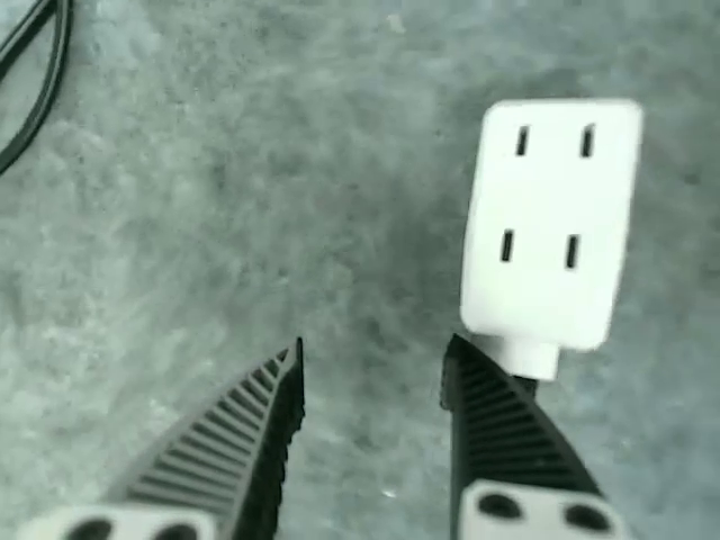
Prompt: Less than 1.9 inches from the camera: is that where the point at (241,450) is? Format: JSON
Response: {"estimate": false}

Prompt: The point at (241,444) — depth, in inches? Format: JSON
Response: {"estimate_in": 3.6}

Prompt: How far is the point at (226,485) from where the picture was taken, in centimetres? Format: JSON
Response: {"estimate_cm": 8.3}

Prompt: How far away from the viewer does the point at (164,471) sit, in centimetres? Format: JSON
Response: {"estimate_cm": 8.5}

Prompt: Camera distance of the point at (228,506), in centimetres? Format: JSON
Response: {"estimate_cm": 7.9}

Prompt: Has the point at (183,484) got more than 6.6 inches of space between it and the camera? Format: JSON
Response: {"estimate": false}

